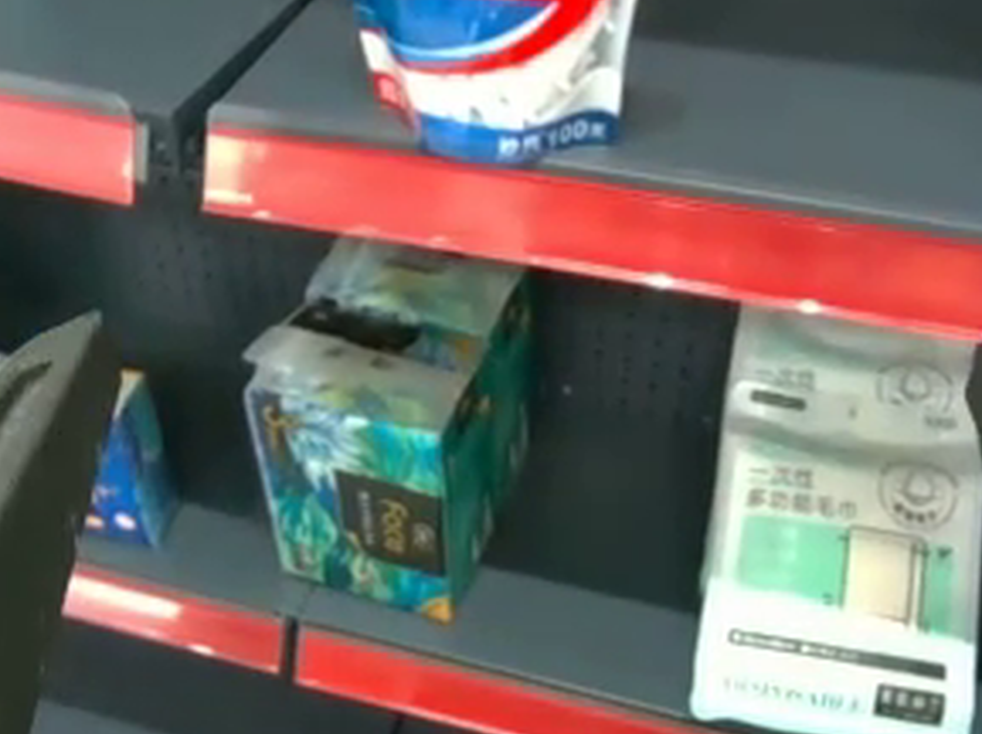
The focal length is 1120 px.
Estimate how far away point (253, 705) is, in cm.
108.0
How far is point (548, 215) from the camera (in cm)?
48.1
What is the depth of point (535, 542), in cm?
80.8
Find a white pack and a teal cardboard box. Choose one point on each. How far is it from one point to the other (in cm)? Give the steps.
White pack: pixel (844, 558), depth ≈ 71.1 cm
Teal cardboard box: pixel (389, 389), depth ≈ 65.6 cm
Gap across the image ≈ 30.4 cm
Depth gap = 71.1 - 65.6 = 5.5 cm
Distance = √(gap across the image² + depth gap²) = √(30.4² + 5.5²) = 30.9 cm
